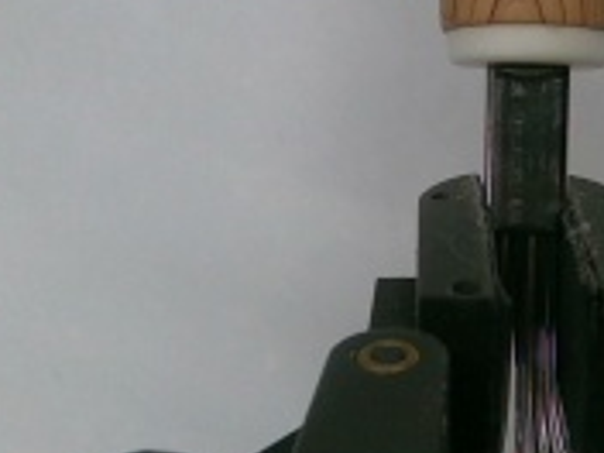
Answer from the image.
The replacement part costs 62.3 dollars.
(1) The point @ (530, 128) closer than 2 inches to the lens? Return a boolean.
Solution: false
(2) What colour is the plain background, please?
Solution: The background is light grey.
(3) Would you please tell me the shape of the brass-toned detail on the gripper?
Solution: It is shaped like a ring.
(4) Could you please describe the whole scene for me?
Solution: A dark gripper is holding an upright object by its shiny metallic shaft on the right side of the view. The top of the object has a white collar and a wood-look part that runs out of the frame. Behind it is a plain, pale grey surface.
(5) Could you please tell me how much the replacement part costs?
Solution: The replacement part costs 62.3 dollars.
